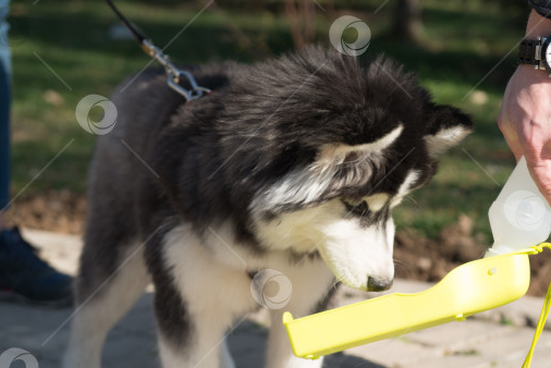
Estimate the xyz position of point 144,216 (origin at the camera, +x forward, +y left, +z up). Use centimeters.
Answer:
(337, 47, -12)

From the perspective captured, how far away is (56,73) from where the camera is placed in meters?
10.5

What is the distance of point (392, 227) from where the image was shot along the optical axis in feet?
9.96

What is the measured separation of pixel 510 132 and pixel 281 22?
1345 cm

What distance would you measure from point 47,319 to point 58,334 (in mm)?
190

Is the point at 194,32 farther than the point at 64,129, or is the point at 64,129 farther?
the point at 194,32

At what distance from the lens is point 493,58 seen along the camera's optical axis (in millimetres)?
12354

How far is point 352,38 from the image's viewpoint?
415 inches

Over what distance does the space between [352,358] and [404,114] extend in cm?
162

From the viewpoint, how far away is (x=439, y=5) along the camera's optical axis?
21527 mm

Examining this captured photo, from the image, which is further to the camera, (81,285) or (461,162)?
(461,162)

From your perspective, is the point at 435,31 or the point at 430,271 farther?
the point at 435,31

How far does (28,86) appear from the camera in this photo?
397 inches

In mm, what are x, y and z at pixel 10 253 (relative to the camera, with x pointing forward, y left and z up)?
(4769, 1330, -349)

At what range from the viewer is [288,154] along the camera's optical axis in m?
2.74

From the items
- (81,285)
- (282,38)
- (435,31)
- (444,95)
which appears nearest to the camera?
(81,285)

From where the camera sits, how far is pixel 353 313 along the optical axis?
7.56ft

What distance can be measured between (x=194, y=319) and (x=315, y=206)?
638mm

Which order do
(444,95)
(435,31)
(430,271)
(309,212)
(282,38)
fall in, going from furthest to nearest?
(435,31)
(282,38)
(444,95)
(430,271)
(309,212)

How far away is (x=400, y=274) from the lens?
5006mm

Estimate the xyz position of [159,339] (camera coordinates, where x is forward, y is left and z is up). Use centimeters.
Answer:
(320, 40, -53)

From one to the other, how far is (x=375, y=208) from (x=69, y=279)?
239 centimetres

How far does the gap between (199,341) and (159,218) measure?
0.44 metres
